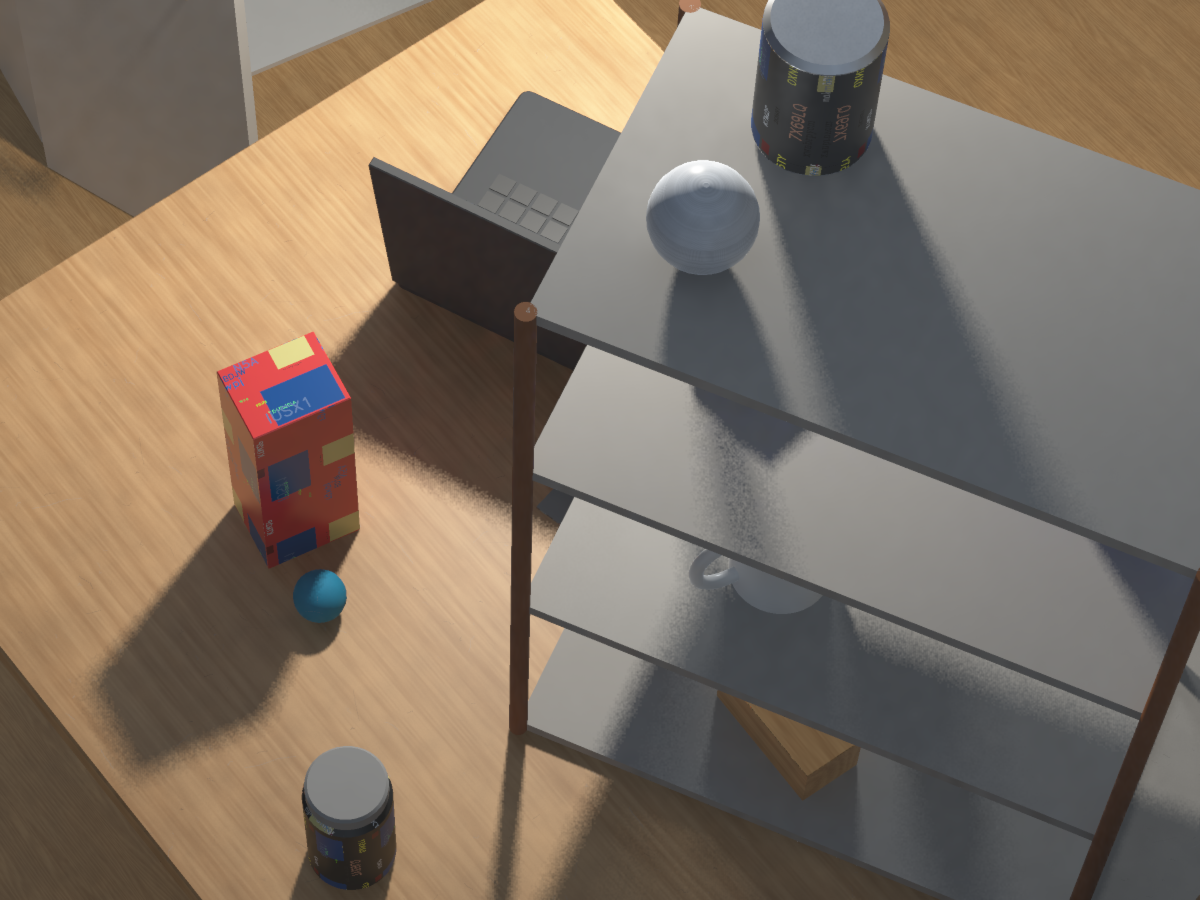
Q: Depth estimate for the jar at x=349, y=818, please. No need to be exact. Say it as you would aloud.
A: two hundred twenty-nine centimetres
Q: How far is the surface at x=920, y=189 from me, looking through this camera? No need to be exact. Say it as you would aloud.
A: two hundred two centimetres
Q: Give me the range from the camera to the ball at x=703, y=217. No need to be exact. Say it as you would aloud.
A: one hundred ninety-three centimetres
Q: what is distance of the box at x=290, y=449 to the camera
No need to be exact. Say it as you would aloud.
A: two hundred thirty-nine centimetres
